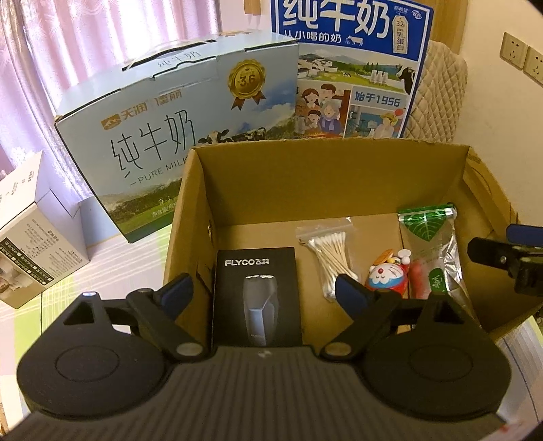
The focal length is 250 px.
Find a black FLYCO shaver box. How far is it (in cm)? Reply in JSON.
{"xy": [256, 295], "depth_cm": 22.5}
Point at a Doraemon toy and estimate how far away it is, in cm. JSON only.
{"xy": [387, 275], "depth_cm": 23.3}
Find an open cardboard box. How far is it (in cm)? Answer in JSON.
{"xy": [326, 176], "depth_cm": 26.9}
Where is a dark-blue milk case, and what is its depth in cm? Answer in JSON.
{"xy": [353, 68], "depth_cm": 30.4}
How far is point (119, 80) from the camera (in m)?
0.193
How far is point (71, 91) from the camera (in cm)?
20.2
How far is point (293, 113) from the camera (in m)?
0.323
